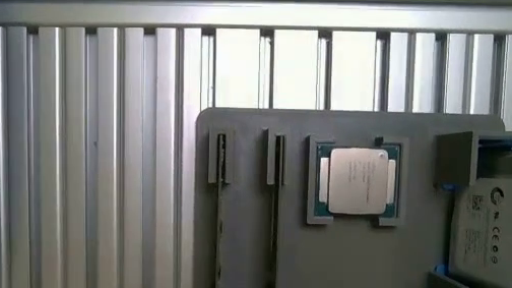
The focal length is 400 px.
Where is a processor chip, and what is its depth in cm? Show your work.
Location: (359, 172)
Edges: (360, 148), (360, 214)
Span in the image = 214 - 148 = 66 px
Actual span: about 4.2 cm
Depth = focal length * actual span / span in the image = 400 * 4.2 / 66 = 25.5 cm
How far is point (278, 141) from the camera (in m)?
0.25
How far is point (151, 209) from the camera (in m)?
0.28
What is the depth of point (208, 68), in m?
0.28
